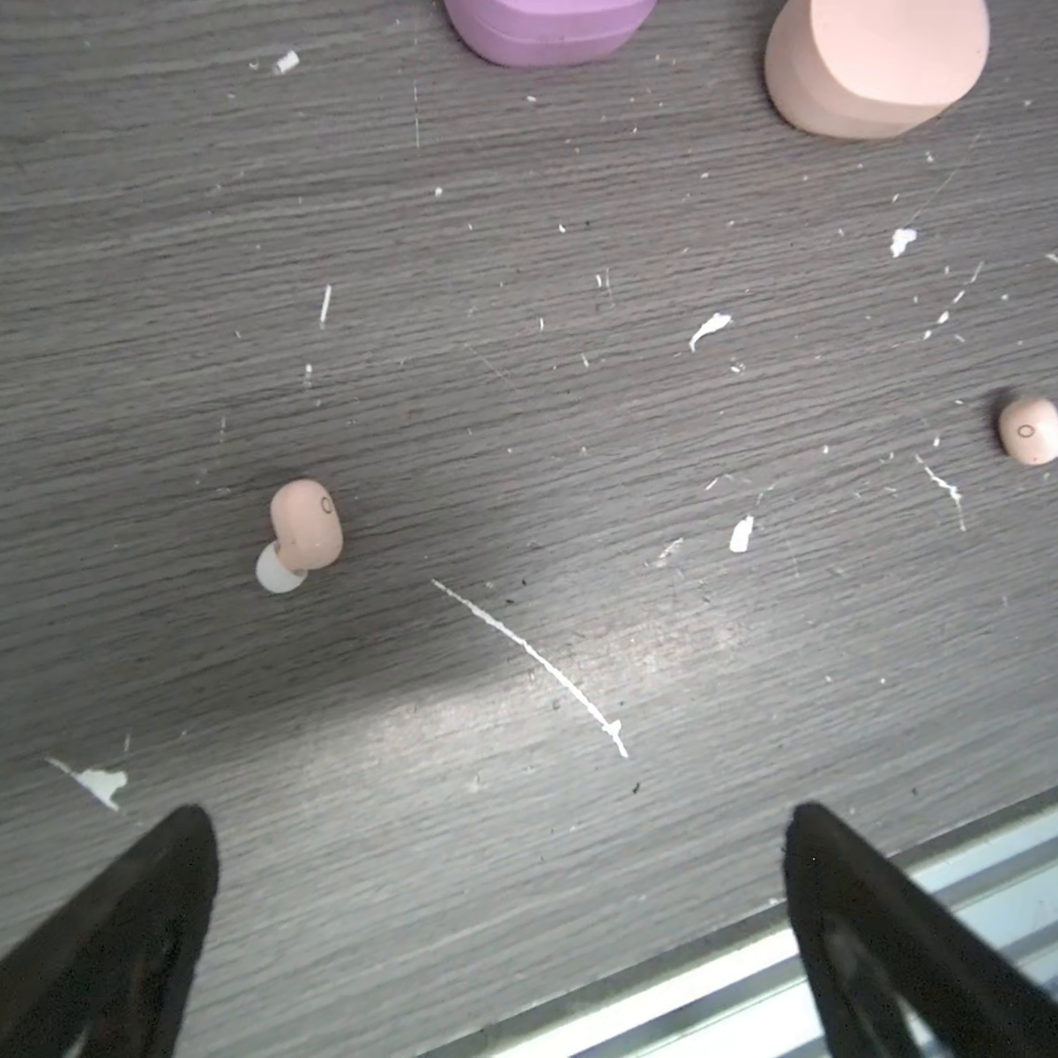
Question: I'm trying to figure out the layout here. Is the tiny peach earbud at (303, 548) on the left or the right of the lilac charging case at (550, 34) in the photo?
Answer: Left

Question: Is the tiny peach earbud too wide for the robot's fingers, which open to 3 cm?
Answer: No

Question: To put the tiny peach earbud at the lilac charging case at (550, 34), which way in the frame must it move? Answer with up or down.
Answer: Up

